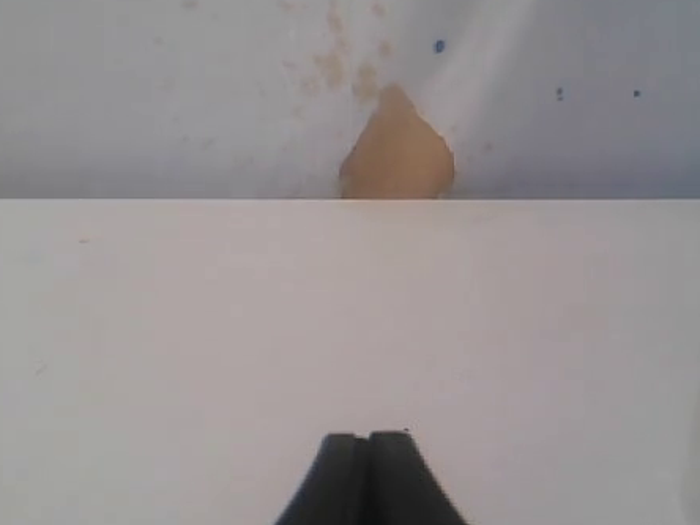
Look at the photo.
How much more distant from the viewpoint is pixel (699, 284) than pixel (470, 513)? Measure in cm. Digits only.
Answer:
21.1
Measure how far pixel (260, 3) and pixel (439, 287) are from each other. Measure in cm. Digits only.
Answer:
30.8
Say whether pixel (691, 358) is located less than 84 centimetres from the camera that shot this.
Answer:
Yes
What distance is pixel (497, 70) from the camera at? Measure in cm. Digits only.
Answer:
71.4
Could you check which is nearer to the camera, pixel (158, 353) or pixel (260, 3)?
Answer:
pixel (158, 353)
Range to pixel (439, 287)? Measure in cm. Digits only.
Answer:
58.1
